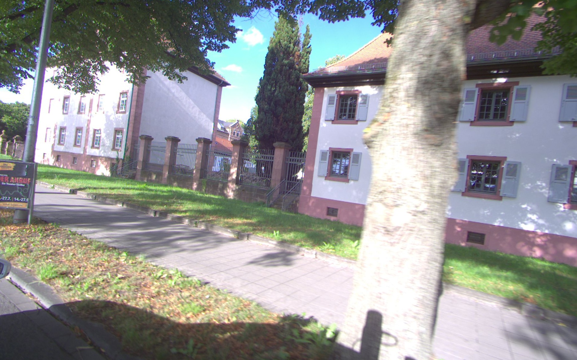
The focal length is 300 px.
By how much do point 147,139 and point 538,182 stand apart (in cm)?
2537

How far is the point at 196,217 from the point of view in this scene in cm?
845

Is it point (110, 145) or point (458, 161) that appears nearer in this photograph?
point (458, 161)

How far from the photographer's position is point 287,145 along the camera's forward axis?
17.2 meters

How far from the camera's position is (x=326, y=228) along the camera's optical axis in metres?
9.26

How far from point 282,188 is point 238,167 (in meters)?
3.58

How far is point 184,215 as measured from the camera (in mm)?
8448

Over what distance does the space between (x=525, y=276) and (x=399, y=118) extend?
6278 mm

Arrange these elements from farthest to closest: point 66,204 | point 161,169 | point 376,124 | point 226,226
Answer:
point 161,169 → point 66,204 → point 226,226 → point 376,124

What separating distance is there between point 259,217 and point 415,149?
8233 millimetres

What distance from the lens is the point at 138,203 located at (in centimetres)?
977

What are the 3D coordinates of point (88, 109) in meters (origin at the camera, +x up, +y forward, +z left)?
(7.66, 29.85, 20.23)

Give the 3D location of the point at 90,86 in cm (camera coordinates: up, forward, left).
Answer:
(439, 1335, 898)

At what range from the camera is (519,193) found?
37.9 feet

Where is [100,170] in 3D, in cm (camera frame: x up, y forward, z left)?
(159, 2798, 1789)

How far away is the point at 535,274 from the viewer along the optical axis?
264 inches

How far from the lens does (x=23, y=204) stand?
5744 mm

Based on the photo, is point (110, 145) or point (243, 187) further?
point (110, 145)

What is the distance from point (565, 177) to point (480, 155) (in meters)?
2.77

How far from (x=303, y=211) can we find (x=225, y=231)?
365 inches

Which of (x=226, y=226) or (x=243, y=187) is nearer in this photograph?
(x=226, y=226)

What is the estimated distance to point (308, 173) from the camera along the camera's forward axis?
16.4 metres

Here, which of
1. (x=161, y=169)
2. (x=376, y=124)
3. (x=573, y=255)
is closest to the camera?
(x=376, y=124)
